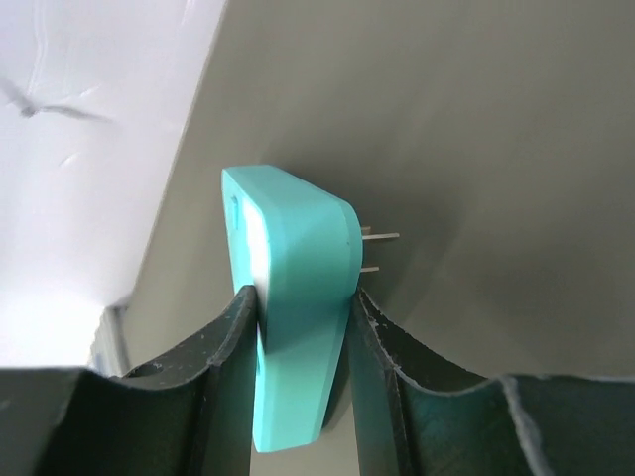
1. In the actual world, the point at (224, 405) is how far from the point at (242, 365) in m? A rough figure will do. Digits only.
0.02
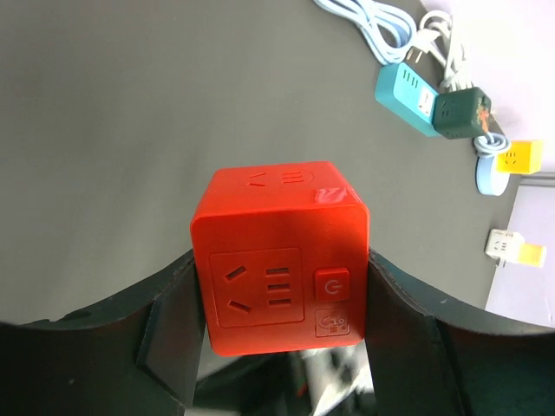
2. In the actual world, the point at (6, 181) is how far from the point at (213, 183) in m? A rough figure will do. Digits only.
0.19
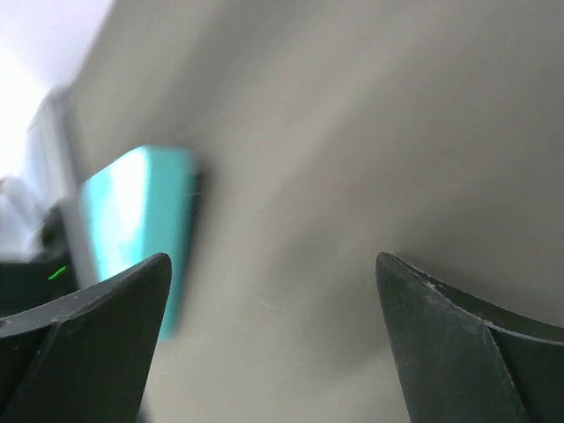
3. In the actual world, the point at (201, 148) is how far from the point at (219, 309) in m? A rough figure will do. Digits only.
0.12
